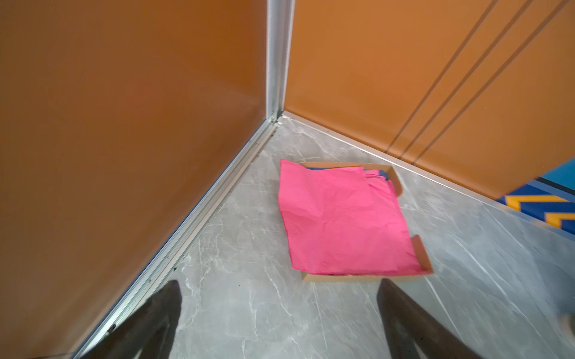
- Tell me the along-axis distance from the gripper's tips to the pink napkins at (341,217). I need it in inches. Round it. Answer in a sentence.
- To be level with the pink napkins at (341,217), the gripper must still advance 10 in.
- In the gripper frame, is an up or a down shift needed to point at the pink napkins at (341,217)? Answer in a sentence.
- In the end effector's frame, pointing straight at the pink napkins at (341,217) requires the gripper to move down.
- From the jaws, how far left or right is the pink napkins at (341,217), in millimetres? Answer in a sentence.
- Measured sideways from the fingers, the position of the pink napkins at (341,217) is 114 mm to the right.
